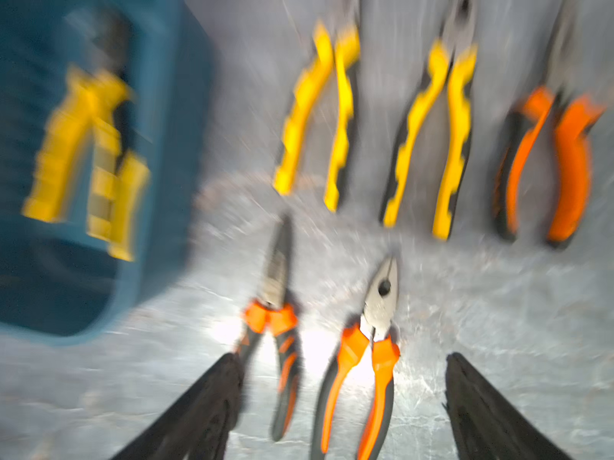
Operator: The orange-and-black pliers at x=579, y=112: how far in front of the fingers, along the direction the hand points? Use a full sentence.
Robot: The gripper's remaining advance to be level with the orange-and-black pliers at x=579, y=112 is 4.9in.
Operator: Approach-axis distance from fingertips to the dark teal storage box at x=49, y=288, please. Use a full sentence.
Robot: Along where the gripper points, the separation between its tips and the dark teal storage box at x=49, y=288 is 3.9in.
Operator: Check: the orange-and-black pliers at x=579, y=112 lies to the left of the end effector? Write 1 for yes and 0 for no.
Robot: 0
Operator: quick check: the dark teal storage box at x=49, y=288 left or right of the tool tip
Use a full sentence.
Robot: Relative to my fingers, the dark teal storage box at x=49, y=288 is on my left.
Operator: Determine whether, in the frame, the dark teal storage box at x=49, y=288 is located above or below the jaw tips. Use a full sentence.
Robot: In the frame, the dark teal storage box at x=49, y=288 is above the jaw tips.
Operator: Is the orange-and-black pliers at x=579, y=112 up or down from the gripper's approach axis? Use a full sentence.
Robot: In the gripper frame, the vertical direction toward the orange-and-black pliers at x=579, y=112 is up.
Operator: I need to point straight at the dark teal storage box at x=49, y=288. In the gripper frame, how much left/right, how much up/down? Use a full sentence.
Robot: The alignment correction needed for the dark teal storage box at x=49, y=288 in gripper coordinates is 9.2in left and 1.9in down.
